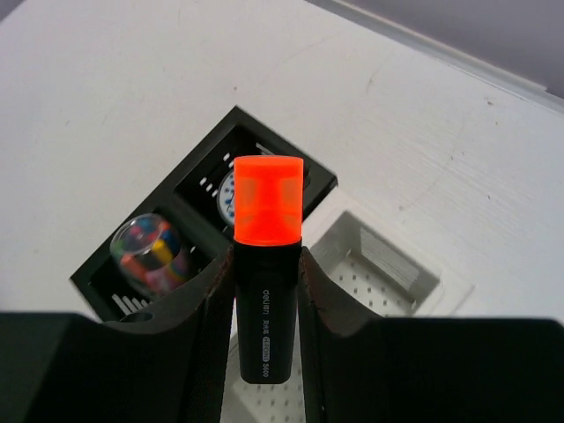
* **point (x=4, y=285) z distance from camera:** 429 mm.
* **point (x=238, y=22) z distance from camera:** 500 mm.
* **point (x=80, y=246) z distance from camera:** 425 mm.
* **point (x=498, y=150) z distance from camera:** 356 mm.
